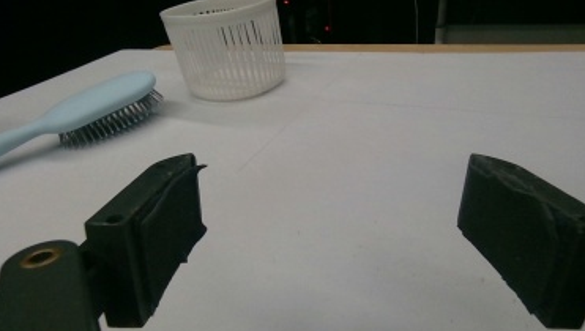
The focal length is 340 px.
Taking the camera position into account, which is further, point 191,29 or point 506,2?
point 506,2

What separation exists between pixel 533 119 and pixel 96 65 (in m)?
0.66

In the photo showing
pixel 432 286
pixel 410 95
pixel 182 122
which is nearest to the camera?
pixel 432 286

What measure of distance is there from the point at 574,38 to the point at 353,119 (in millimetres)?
1517

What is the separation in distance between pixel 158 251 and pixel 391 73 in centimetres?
35.9

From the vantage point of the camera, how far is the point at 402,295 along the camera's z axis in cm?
15.8

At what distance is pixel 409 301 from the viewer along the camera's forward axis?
155 mm

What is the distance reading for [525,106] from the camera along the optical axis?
0.28 m

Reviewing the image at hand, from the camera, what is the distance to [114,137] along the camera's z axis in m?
0.35

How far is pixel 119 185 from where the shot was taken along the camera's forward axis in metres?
0.28

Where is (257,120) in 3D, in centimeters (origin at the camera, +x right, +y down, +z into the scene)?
(-3.3, -4.4, 33.3)

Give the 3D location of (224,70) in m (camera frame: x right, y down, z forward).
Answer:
(-0.070, -0.099, 0.357)

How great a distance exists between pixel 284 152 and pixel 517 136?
174 mm

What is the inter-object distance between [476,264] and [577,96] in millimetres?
213

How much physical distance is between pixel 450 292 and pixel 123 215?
0.15m

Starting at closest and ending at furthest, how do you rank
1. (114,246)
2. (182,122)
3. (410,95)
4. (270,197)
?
(114,246)
(270,197)
(410,95)
(182,122)

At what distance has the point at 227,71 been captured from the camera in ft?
1.17

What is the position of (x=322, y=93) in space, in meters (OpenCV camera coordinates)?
(0.032, -0.076, 0.364)

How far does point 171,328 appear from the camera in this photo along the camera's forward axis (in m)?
0.16

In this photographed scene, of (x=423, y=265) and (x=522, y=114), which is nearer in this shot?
(x=423, y=265)

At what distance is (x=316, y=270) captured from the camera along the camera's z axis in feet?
0.58

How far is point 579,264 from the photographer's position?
6.5 cm
